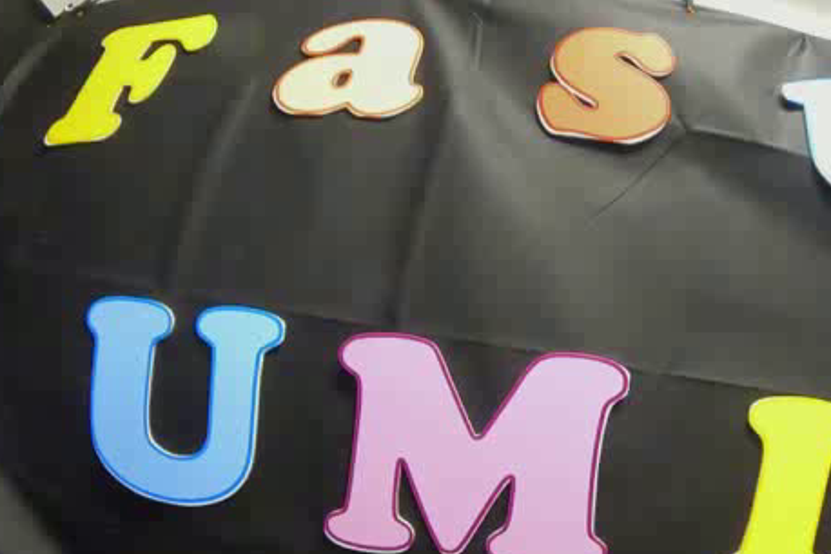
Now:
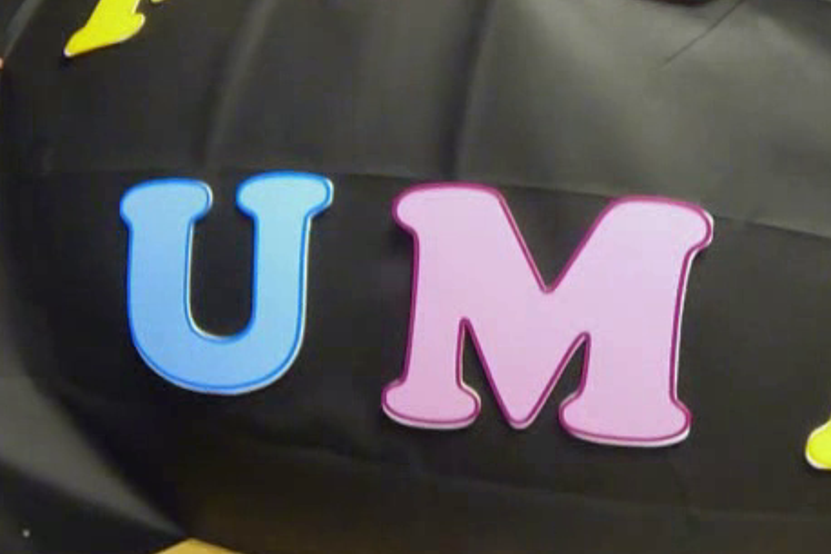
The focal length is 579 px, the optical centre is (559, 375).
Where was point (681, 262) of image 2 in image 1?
[599, 413]
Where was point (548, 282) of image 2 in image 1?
[478, 429]
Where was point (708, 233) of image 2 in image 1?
[625, 386]
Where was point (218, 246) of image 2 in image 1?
[178, 368]
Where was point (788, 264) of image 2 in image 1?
[700, 410]
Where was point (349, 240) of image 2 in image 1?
[298, 376]
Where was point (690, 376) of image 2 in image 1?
[607, 515]
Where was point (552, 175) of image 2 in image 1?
[484, 327]
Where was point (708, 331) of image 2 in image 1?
[624, 473]
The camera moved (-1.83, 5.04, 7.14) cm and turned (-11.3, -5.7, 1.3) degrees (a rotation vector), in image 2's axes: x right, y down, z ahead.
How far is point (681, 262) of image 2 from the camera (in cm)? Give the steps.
In image 1: (599, 413)
Lens distortion: too large to triangulate
Depth ≈ 64.2 cm
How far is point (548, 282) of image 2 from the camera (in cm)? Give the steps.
In image 1: (478, 429)
Lens distortion: too large to triangulate
Depth ≈ 65.5 cm
